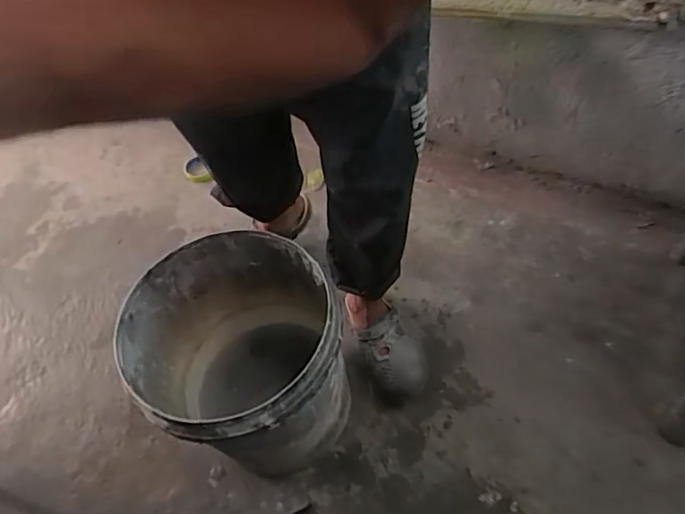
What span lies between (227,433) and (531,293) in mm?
782

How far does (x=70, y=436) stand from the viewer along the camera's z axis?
1074mm

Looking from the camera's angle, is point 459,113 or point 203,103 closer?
point 203,103

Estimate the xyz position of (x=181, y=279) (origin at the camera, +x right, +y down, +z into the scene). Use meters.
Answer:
(-0.256, 0.036, 0.847)

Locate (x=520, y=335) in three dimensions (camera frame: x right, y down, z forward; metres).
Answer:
(0.403, 0.177, 1.134)

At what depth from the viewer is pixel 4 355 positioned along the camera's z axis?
4.015ft

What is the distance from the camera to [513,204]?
50.19 inches

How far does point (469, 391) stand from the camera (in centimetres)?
102.7

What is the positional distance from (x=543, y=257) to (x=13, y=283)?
1300 mm

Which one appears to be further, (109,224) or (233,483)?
(109,224)

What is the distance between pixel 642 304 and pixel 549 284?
19.8 centimetres

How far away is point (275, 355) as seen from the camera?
1036 millimetres

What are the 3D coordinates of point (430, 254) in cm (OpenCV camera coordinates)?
(21.3, -0.5, 123.1)

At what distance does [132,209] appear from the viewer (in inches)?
56.77

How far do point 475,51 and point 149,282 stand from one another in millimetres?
878

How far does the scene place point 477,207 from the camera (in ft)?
4.21

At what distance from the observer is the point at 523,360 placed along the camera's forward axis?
3.616ft

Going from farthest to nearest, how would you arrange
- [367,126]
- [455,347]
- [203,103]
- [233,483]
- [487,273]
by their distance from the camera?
[487,273], [455,347], [233,483], [367,126], [203,103]

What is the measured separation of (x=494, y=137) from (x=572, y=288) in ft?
1.40

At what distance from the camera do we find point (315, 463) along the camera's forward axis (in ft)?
3.23

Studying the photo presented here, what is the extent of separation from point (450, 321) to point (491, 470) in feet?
1.02

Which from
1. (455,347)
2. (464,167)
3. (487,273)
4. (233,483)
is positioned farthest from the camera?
(464,167)
